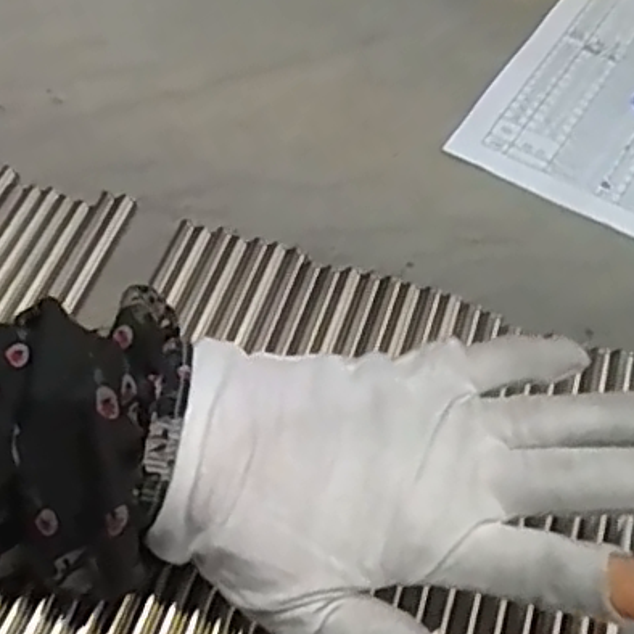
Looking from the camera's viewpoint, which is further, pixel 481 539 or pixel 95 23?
pixel 95 23

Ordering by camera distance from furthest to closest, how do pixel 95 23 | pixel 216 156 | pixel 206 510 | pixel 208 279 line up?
pixel 95 23, pixel 216 156, pixel 208 279, pixel 206 510

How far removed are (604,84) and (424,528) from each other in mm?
264

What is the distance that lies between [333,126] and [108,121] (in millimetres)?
105

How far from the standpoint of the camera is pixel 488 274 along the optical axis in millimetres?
367

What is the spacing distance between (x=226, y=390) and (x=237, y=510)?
0.037 metres

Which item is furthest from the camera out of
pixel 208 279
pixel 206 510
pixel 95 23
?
pixel 95 23

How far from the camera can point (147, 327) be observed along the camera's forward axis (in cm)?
26.0

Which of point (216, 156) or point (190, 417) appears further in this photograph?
point (216, 156)

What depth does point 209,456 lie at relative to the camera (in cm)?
25.0

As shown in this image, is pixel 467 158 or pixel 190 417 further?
pixel 467 158

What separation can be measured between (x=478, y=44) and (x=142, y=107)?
165mm

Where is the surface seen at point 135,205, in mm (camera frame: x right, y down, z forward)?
(-78, -48, 385)

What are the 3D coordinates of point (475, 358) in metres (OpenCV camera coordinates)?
(0.051, 0.013, 0.299)

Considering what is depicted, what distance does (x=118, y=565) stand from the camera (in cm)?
25.7

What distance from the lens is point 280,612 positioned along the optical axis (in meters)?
0.247

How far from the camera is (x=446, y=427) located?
0.272 m

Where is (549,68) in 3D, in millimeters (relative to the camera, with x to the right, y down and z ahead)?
(109, -117, 438)

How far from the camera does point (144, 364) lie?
25.0cm

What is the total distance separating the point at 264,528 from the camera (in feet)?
0.814

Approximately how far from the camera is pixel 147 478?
0.802 feet

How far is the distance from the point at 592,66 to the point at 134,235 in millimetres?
232

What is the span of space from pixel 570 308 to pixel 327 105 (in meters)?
0.145
